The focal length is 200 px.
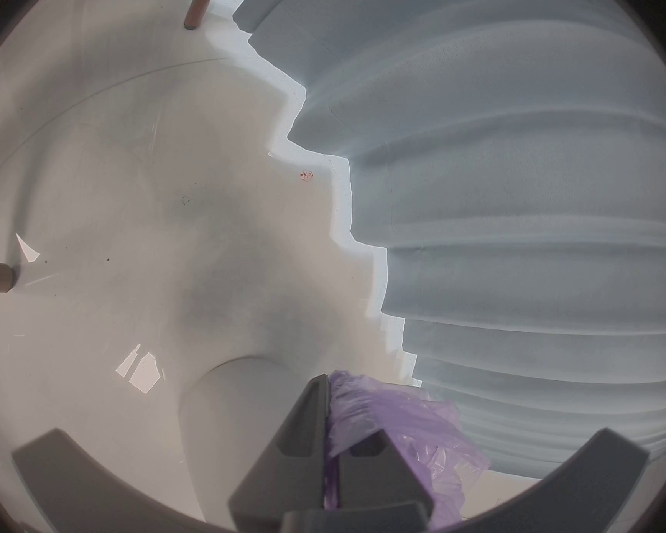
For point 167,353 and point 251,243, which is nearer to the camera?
point 167,353

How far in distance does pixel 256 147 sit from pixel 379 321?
45.3 cm

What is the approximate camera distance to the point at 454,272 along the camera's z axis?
0.353m

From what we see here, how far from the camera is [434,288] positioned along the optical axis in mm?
378

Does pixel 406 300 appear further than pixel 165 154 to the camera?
Yes

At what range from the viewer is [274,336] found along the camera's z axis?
0.281 metres

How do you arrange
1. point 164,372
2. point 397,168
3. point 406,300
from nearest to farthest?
1. point 164,372
2. point 397,168
3. point 406,300

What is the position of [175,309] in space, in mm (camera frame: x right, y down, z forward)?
(-180, 47, 184)

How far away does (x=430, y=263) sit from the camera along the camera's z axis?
0.390 m

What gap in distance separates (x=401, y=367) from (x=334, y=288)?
1.414 feet

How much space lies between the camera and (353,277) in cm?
41.4

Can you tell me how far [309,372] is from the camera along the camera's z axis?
331 millimetres

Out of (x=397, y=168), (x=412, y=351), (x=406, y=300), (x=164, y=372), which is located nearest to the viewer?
(x=164, y=372)

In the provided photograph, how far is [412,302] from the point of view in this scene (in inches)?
15.92

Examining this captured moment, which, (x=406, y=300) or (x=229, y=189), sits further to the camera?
(x=406, y=300)

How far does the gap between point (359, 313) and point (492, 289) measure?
272mm

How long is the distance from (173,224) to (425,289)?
0.436 m

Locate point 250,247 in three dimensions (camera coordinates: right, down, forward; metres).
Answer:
(-0.112, -0.027, 0.255)

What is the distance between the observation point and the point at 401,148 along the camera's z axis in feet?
0.959

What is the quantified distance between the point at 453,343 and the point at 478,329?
7.1 cm

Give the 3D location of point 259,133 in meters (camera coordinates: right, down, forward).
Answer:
(-0.109, -0.203, 0.258)

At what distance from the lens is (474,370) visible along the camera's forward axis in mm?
468

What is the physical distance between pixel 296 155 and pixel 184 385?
14.88 inches
